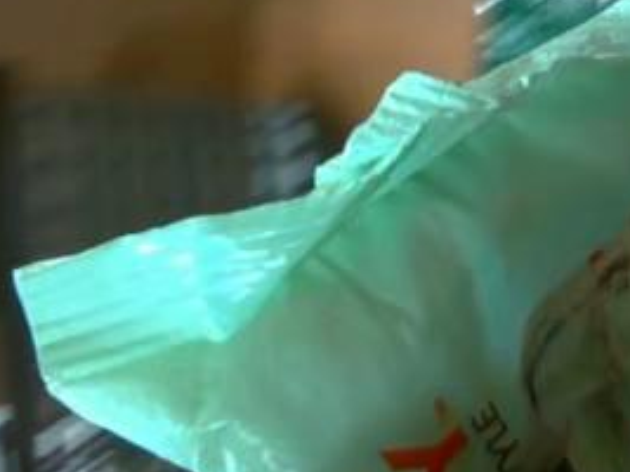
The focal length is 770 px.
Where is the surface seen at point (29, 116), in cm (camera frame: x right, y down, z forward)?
(-18.5, -8.1, 54.7)

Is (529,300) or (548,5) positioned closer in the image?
(529,300)

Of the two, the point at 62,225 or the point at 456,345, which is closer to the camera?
the point at 456,345

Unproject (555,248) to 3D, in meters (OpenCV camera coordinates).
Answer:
(0.025, 0.001, 0.076)

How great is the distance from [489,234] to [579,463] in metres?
0.029

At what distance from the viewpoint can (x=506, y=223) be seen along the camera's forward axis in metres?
0.074

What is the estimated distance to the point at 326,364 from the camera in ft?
0.225

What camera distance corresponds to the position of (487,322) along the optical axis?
0.072 metres

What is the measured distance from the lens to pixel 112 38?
3.012ft

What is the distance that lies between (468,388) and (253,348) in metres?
0.020

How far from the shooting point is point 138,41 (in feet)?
3.039

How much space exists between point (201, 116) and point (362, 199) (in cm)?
53.0

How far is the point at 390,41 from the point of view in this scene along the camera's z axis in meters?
0.580

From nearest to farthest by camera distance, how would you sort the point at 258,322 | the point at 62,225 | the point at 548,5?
the point at 258,322 < the point at 548,5 < the point at 62,225

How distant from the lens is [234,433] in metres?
0.067

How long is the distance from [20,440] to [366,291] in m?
0.540

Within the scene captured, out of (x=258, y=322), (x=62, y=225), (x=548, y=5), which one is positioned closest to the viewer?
(x=258, y=322)

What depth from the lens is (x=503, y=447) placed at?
0.072m

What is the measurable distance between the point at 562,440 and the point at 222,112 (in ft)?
1.765

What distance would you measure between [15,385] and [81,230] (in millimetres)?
107

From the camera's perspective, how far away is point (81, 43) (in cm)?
91.2

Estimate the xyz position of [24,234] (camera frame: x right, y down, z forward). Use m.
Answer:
(-0.184, -0.003, 0.547)
